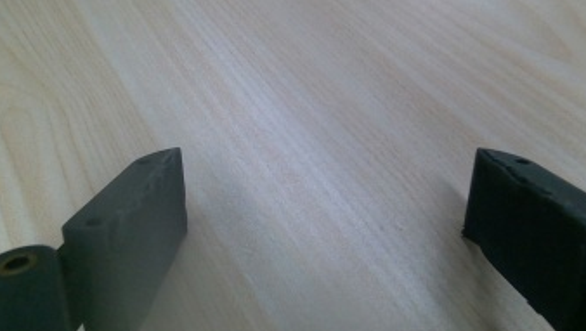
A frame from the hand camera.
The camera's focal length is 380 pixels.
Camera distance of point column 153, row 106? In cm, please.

12.2

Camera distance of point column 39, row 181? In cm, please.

11.0

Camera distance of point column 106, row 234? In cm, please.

5.7

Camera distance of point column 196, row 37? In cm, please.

13.6

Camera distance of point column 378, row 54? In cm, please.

13.2

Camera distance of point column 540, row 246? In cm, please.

6.8

